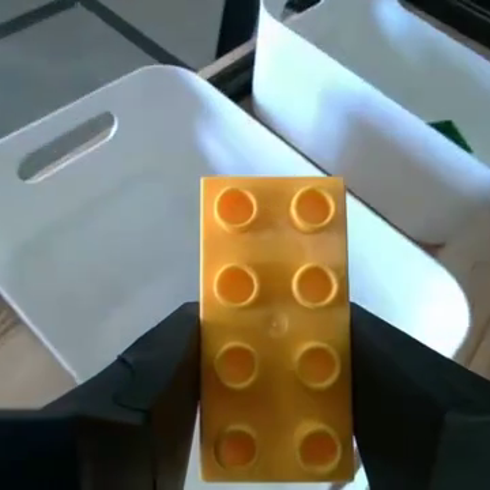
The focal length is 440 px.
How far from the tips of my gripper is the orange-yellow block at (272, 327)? 1.5 centimetres
